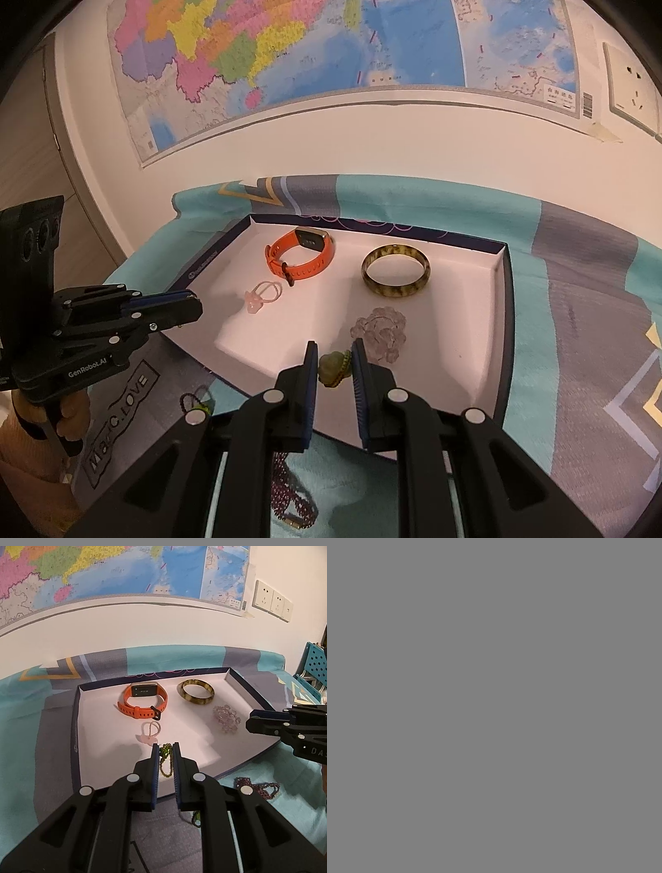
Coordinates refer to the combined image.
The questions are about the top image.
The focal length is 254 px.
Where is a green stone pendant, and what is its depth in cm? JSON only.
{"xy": [334, 367], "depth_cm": 12.3}
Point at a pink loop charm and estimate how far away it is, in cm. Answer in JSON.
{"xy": [263, 296], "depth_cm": 23.7}
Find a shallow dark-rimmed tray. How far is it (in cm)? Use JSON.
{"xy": [503, 331], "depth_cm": 14.6}
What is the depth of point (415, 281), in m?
0.201
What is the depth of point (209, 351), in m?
0.201
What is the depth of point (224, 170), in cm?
40.3
